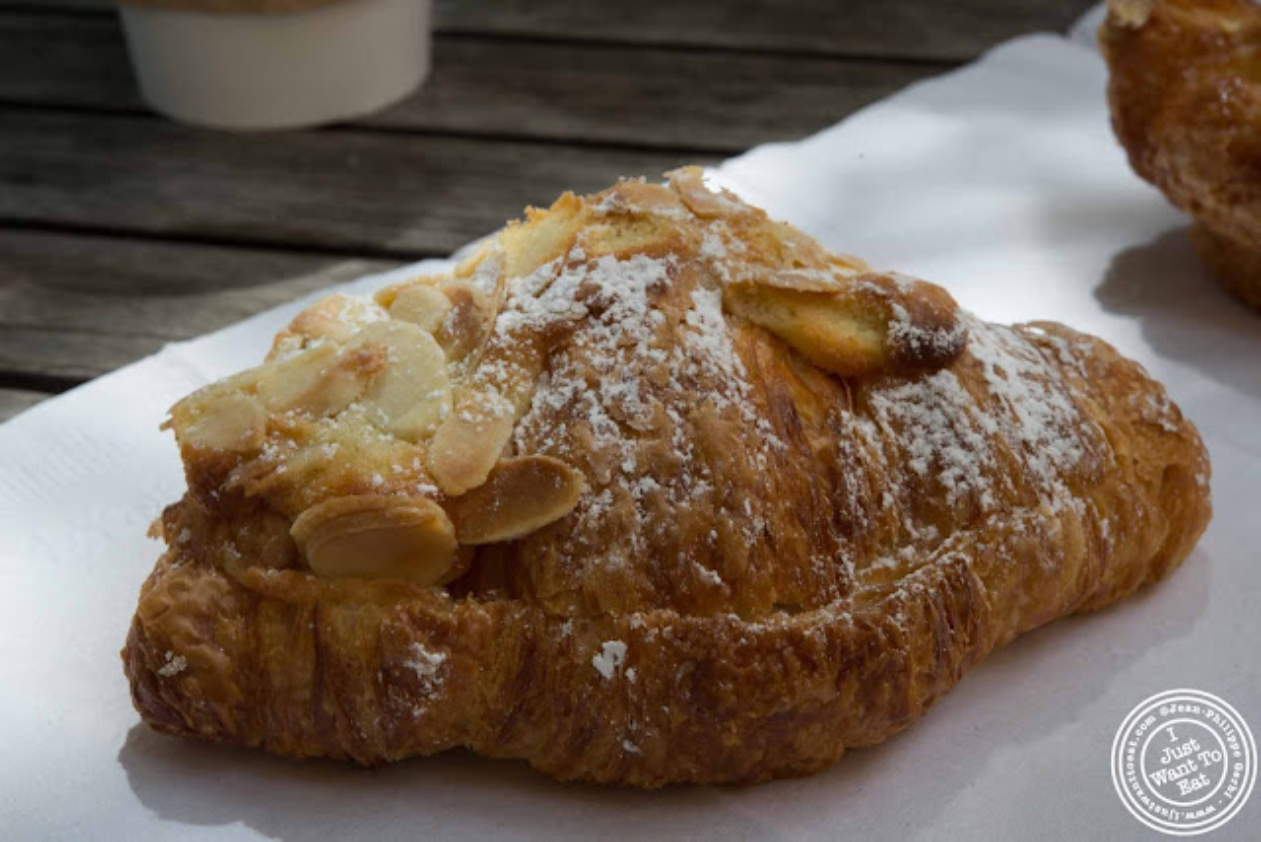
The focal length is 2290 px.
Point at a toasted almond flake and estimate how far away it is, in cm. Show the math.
Pixel: (377, 539)
Endpoints: (290, 533), (454, 543)
Apparent span = sqrt((454 - 290)^2 + (543 - 533)^2) = 164 px
True span: about 2.2 cm
Distance = focal length * true span / apparent span = 2290 * 2.2 / 164 = 30.7 cm
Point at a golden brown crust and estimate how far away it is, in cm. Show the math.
Pixel: (676, 521)
Endpoints: (132, 624), (1189, 434)
Apparent span = sqrt((1189 - 132)^2 + (624 - 434)^2) = 1074 px
True span: about 14.9 cm
Distance = focal length * true span / apparent span = 2290 * 14.9 / 1074 = 31.8 cm
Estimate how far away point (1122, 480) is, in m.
0.347
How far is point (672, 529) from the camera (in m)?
0.313
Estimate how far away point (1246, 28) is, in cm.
43.0
